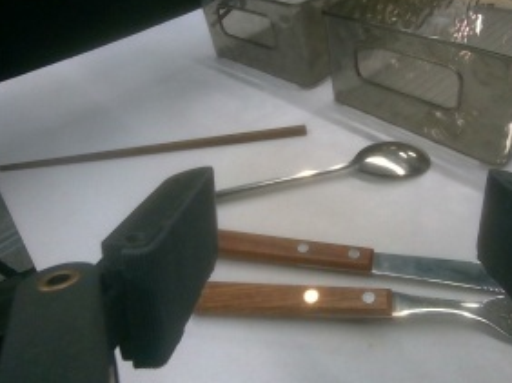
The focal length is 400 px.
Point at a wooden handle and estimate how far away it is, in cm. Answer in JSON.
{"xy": [227, 298], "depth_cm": 19.2}
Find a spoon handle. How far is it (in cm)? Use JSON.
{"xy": [226, 193], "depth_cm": 26.4}
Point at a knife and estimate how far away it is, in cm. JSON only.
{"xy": [244, 245], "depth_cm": 21.7}
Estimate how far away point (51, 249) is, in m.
0.247
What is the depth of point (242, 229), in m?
0.241
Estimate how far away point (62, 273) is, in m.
0.065
